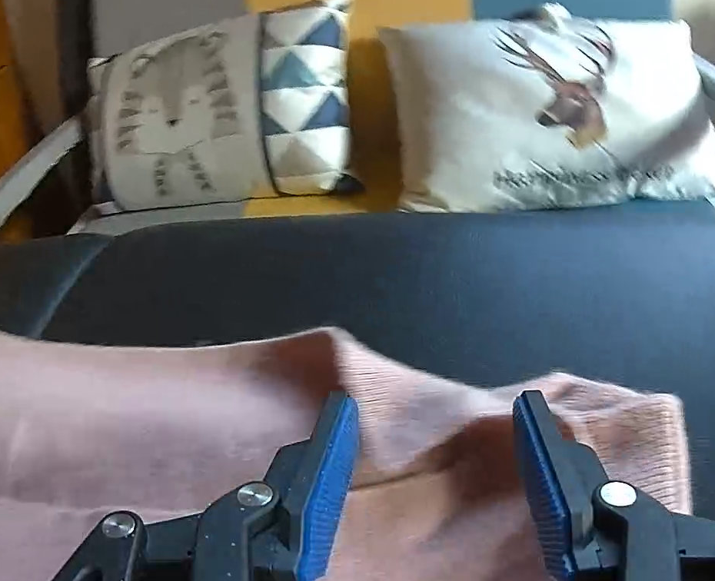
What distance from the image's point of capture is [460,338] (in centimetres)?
24.2

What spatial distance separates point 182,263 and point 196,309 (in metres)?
0.054

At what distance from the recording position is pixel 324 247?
1.046ft

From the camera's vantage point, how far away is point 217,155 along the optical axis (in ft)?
2.294

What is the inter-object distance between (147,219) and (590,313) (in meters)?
0.727

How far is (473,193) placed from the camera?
1.977 feet

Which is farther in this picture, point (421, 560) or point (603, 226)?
point (603, 226)

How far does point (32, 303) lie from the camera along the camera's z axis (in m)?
0.331

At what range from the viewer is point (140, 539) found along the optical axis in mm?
70

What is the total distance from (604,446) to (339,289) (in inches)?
7.07

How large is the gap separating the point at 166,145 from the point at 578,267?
0.672m

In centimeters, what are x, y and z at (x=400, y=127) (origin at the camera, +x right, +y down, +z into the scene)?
(5.9, -23.8, 65.9)

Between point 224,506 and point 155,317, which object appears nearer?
point 224,506

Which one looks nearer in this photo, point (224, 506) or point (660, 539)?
point (660, 539)

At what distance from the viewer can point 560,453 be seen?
0.281ft

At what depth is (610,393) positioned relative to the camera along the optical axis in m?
0.174

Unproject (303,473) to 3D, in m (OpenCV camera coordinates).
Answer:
(-0.012, 0.036, 0.088)
